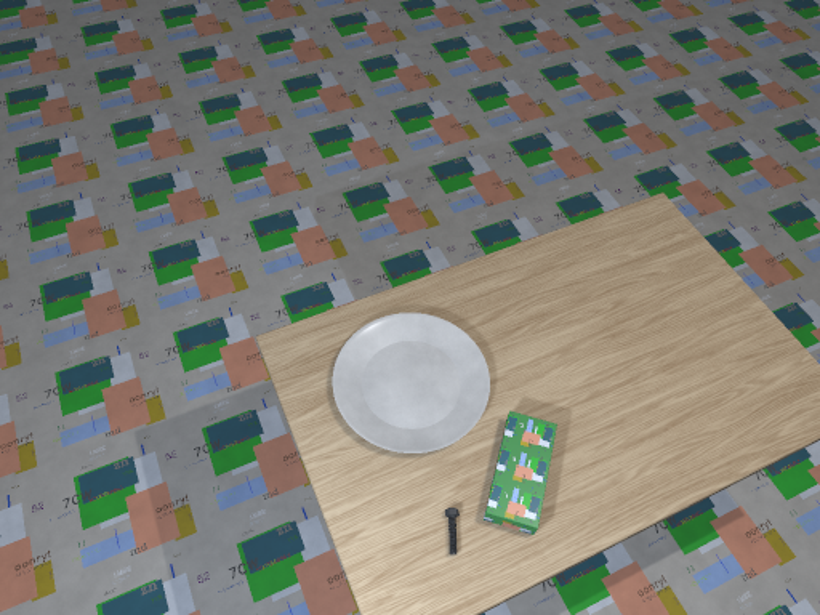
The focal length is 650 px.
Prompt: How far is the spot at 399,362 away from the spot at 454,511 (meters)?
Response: 0.274

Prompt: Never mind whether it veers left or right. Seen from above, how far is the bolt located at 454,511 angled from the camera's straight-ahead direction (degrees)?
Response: 2

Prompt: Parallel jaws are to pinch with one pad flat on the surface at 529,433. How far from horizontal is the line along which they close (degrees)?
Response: 90

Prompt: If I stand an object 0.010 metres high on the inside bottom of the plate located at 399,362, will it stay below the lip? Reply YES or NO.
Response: YES.

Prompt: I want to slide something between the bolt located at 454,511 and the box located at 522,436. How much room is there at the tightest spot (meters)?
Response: 0.037

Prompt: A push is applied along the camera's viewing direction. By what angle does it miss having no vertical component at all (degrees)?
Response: 56

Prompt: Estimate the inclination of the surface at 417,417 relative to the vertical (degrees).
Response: 90

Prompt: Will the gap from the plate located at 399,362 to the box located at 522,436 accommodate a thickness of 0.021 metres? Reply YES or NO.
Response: YES.

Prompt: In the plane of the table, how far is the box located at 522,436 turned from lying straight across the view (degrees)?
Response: 73

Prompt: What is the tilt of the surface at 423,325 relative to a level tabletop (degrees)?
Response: 20

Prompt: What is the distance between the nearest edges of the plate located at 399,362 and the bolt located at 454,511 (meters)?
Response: 0.090

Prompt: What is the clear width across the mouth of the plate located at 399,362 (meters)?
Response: 0.260

